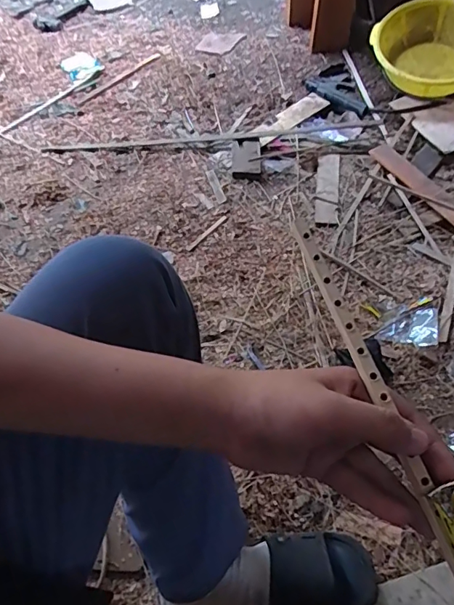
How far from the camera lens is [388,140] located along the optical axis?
3.954 ft

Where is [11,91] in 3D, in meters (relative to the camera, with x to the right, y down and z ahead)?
(-0.577, -0.563, 1.342)

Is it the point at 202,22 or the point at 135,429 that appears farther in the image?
the point at 202,22

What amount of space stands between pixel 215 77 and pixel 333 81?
32.5cm

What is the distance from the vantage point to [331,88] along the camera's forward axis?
133.9cm

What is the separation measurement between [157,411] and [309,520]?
51.8 centimetres

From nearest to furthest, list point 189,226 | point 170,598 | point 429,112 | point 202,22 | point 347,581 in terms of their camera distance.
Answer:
point 170,598 → point 347,581 → point 189,226 → point 429,112 → point 202,22

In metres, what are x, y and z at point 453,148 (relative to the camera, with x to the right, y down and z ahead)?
(0.534, -0.360, 1.149)

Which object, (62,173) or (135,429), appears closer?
(135,429)

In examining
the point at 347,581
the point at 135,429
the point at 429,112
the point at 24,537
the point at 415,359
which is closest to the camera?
the point at 135,429

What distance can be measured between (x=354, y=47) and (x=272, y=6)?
1.239ft

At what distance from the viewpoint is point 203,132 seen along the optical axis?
4.120 feet

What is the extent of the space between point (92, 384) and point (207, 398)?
7.5 cm

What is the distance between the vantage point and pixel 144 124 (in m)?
1.254

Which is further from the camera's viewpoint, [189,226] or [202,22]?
[202,22]

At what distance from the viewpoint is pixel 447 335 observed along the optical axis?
86.1 centimetres

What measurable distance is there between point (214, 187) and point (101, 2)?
101.3 centimetres

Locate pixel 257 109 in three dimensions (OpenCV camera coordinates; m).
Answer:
(0.082, -0.513, 1.320)

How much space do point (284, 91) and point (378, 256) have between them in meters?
0.622

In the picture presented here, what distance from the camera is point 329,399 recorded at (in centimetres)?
27.6

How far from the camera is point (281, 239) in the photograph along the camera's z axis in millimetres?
1035

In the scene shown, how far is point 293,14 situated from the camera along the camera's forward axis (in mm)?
1472

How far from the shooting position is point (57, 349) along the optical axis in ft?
1.059
